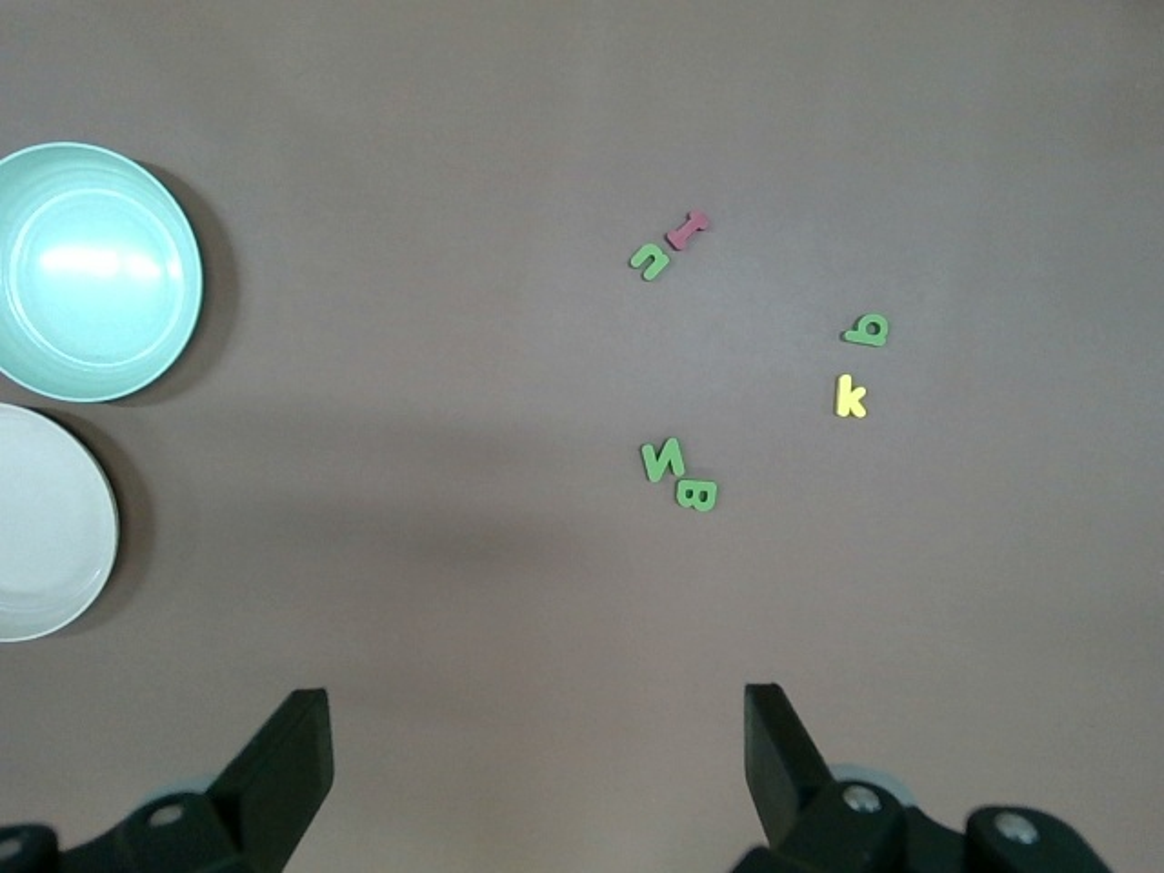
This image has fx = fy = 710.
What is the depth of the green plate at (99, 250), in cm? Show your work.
Physical size ≈ 19.3 cm
Edges: (100, 148), (100, 399)
Size in pixels = 399 − 148 = 251 px
Depth = focal length × physical size / size in pixels = 710 × 19.3 / 251 = 54.6 cm
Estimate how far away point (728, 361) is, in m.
0.564
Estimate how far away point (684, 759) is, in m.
0.600
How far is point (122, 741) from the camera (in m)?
0.611
